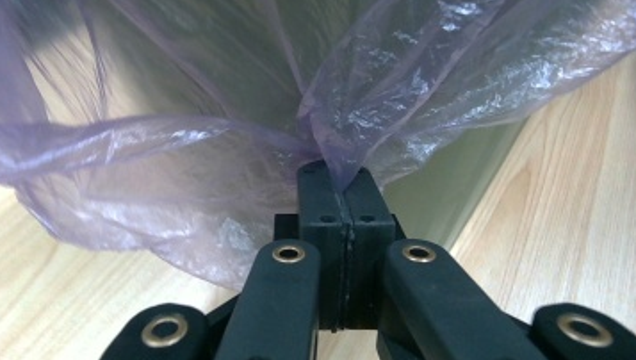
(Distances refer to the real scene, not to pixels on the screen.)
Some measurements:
Say how far pixel <218, 250> is from pixel <307, 255>.
=> Approx. 5 in
Which one is less deep in the scene, pixel <150, 257> or the bag located at <419, 82>?
=> The bag located at <419, 82>
Determine the distance from pixel <150, 257> to the bag located at <419, 82>.
=> Approx. 7 in
Does pixel <565, 343> or pixel <218, 250> sit farther from the camera?
=> Pixel <218, 250>
Which is more close to camera, pixel <278, 90> or pixel <61, 255>?
=> Pixel <278, 90>
What's the spatial distance between pixel <278, 90> and pixel <61, 255>?
=> Approx. 8 in
what depth is pixel <4, 287> at
=> Approx. 8 in
